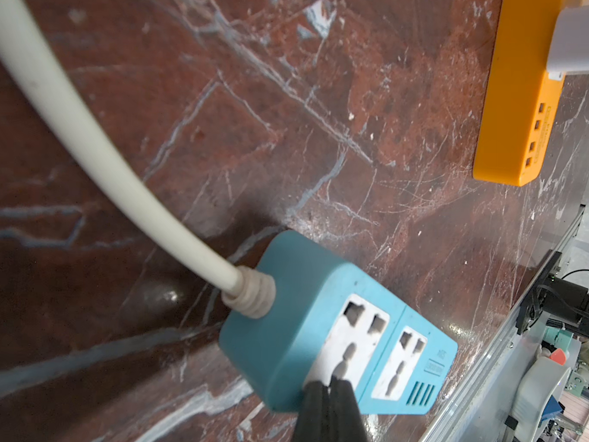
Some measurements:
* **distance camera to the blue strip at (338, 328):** 93 millimetres.
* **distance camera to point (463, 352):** 301 millimetres.
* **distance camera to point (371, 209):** 138 millimetres.
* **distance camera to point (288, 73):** 95 millimetres.
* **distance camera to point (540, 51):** 151 millimetres.
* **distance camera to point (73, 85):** 68 millimetres.
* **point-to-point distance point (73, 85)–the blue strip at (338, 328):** 89 millimetres.
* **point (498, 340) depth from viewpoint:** 396 millimetres.
